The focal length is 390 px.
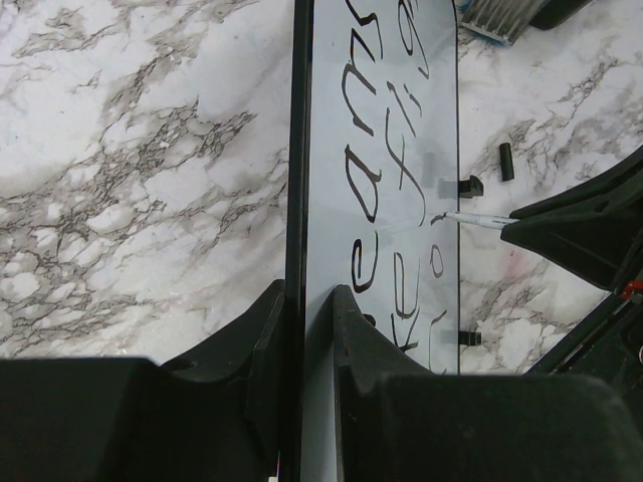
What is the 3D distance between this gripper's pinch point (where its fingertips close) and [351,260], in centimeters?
2.6

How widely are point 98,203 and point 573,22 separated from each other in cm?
55.7

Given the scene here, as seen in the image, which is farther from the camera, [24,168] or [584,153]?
[584,153]

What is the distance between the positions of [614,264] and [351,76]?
0.205 meters

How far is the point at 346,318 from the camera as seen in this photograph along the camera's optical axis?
0.349ft

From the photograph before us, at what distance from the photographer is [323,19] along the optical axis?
14.6 centimetres

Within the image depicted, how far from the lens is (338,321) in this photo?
0.107 m

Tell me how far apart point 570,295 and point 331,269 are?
392mm

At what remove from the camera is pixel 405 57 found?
249 mm

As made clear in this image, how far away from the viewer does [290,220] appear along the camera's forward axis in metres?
0.129

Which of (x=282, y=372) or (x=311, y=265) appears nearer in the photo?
(x=282, y=372)

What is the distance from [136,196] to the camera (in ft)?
1.179

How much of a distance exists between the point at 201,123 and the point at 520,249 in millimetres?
354

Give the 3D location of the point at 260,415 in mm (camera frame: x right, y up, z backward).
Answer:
(-12, -33, -75)

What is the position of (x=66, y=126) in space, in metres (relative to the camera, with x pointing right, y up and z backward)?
(-0.235, 0.109, -0.355)

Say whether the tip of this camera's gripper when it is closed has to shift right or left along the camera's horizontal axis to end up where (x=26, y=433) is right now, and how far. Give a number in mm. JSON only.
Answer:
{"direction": "left", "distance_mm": 17}

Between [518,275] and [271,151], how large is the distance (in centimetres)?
29.0

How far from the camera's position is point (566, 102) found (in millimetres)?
448

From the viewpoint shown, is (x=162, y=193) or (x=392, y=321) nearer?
(x=392, y=321)

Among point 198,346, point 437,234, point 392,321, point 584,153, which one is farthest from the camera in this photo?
point 584,153

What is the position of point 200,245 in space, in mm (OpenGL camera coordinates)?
(-115, 0, -365)

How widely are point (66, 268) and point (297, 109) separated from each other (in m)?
0.312

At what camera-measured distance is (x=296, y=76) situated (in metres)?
0.134

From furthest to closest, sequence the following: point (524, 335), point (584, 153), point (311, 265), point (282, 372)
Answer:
point (584, 153) → point (524, 335) → point (311, 265) → point (282, 372)

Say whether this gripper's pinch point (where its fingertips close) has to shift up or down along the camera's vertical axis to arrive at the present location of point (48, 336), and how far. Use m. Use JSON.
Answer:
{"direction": "down", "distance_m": 0.060}

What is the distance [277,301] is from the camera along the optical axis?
12.1 cm

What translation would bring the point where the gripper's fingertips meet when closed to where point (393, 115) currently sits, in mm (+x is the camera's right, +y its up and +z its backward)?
(46, 93, -76)
